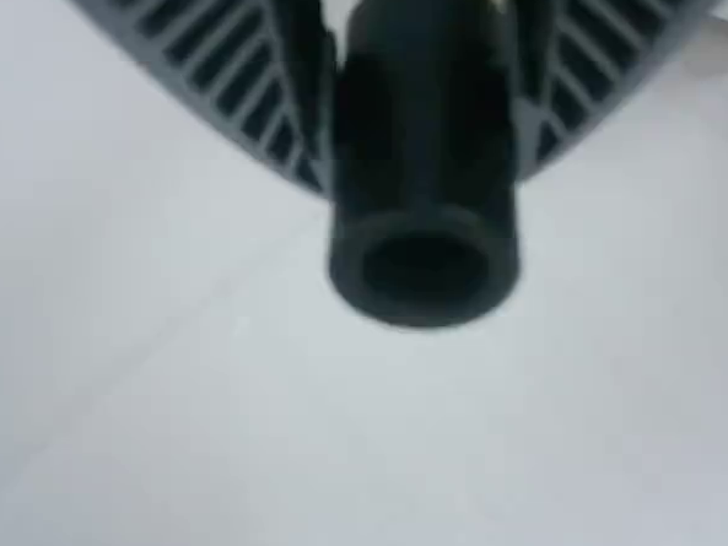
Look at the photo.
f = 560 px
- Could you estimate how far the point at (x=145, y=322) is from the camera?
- roughly 25 centimetres
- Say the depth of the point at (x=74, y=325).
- roughly 24 centimetres
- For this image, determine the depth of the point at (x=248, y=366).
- roughly 25 centimetres
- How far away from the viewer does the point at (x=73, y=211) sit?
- roughly 23 centimetres
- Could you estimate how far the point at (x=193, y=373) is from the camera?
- roughly 25 centimetres
